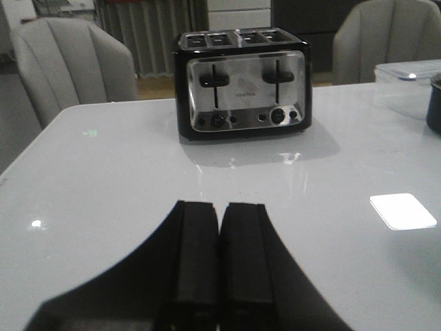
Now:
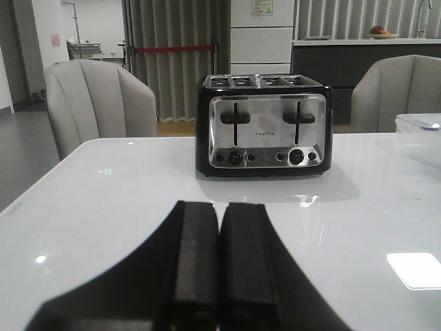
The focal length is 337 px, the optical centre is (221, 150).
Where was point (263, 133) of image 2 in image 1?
[243, 94]
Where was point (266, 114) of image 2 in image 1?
[245, 74]
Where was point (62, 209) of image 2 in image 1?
[49, 183]
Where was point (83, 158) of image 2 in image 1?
[63, 128]
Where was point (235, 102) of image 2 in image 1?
[213, 64]
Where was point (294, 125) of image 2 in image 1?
[274, 84]
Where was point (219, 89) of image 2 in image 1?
[196, 51]
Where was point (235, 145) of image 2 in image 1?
[216, 108]
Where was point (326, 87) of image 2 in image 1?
[305, 42]
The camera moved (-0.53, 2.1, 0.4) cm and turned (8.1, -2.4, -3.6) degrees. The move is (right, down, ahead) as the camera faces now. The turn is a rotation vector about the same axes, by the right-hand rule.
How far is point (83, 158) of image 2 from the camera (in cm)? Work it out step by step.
Match in image 1: (63, 128)
Lens distortion: small
Without the rotation = (63, 128) rotated by (-8.1, 2.4, 3.6) degrees = (80, 166)
Shift in y = 166 - 158 = 8 px, too small to triangulate
Depth: about 79.2 cm
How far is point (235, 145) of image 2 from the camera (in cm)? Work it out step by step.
Match in image 1: (216, 108)
Lens distortion: small
Without the rotation = (216, 108) rotated by (-8.1, 2.4, 3.6) degrees = (231, 156)
Shift in y = 156 - 145 = 11 px
Pixels from centre = 156 - 150 = 6 px
Depth = (focal length * move down - pixels from centre * move ahead) / shift = (337 * 2.1 - 6 * 0.4) / 11 = (707.7 - 2.4) / 11 = 705.3 / 11 = 64.1 cm
